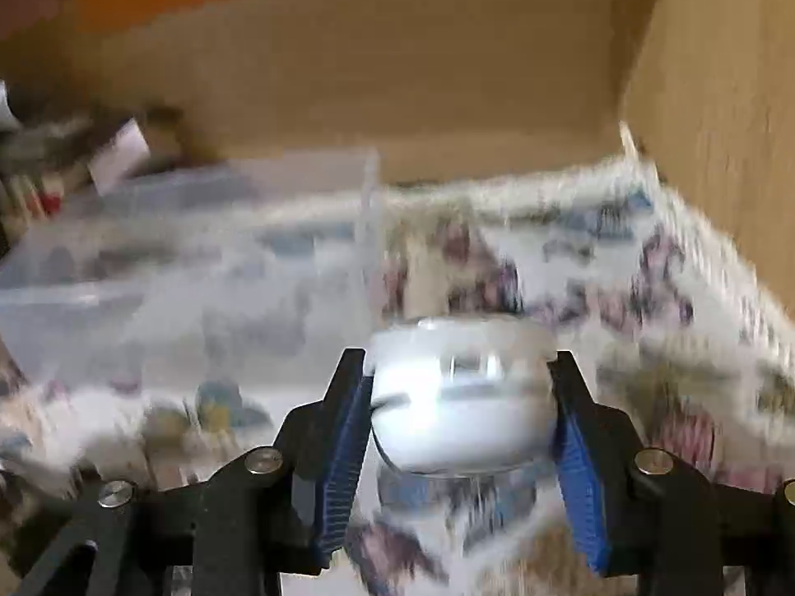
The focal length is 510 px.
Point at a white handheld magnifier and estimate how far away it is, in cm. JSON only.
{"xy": [460, 406], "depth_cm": 9.6}
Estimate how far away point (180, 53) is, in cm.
41.7
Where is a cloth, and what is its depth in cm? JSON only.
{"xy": [756, 373], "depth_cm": 21.8}
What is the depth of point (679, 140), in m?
0.339
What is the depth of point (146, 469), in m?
0.198
